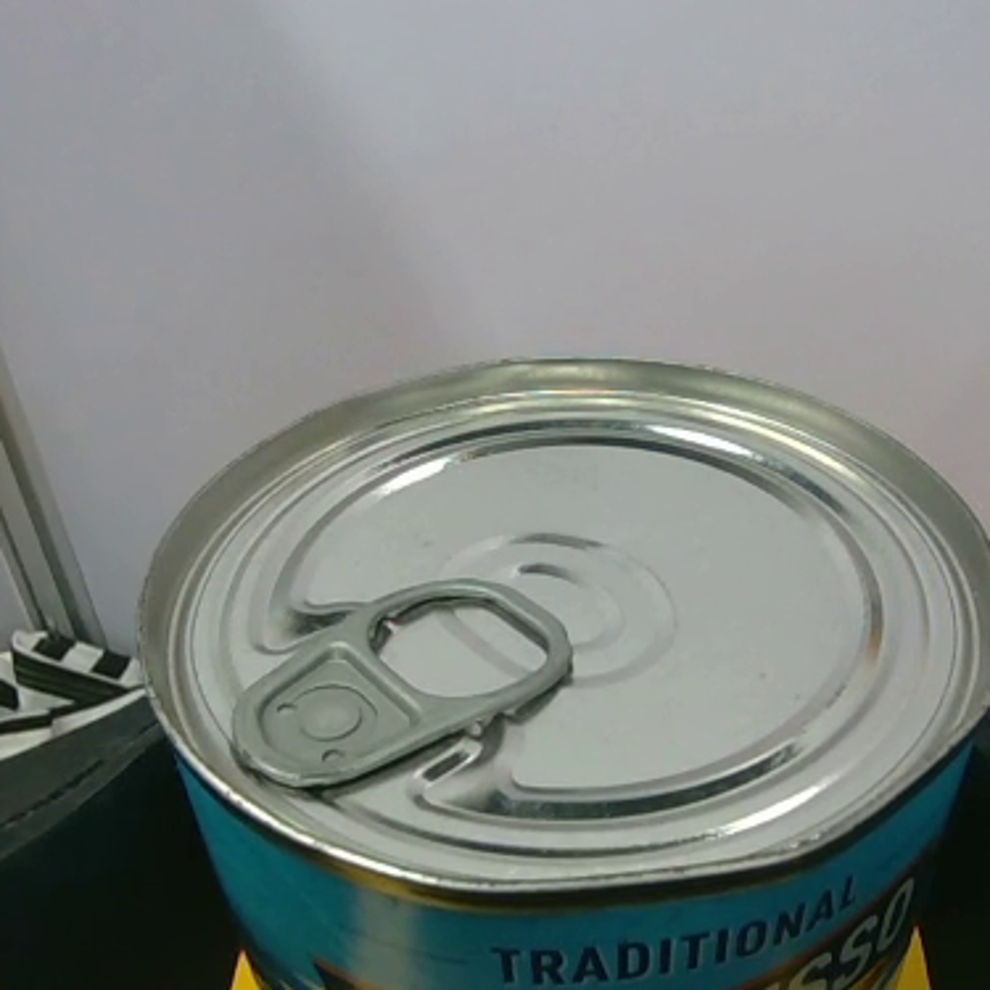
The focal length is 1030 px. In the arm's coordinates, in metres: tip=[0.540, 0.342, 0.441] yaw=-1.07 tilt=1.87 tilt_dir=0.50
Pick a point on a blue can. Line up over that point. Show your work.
Blue can: pixel (563, 695)
Spot straight below the gripper: (589, 664)
Gap right in the picture ≈ 0.000 m
Gap up in the picture ≈ -0.048 m
Picture right, in the arm's axes = (cos(yaw), sin(yaw)) = (cos(-1.07), sin(-1.07)) = (0.480, -0.877)
Picture up, in the arm's axes = (-sin(yaw), cos(yaw)) = (0.877, 0.480)
Move = gap right · picture right + gap up · picture up = 0.000 · (0.480, -0.877) + (-0.048) · (0.877, 0.480) = (-0.042, -0.023) m
Goal = tip + move = (0.540, 0.342) + (-0.042, -0.023) = (0.498, 0.319) m
Length of the move = √((-0.042)² + (-0.023)²) = 0.048 m
Lined up before the move (within 0.02 m)? 0.048 ≥ 0.02, so no
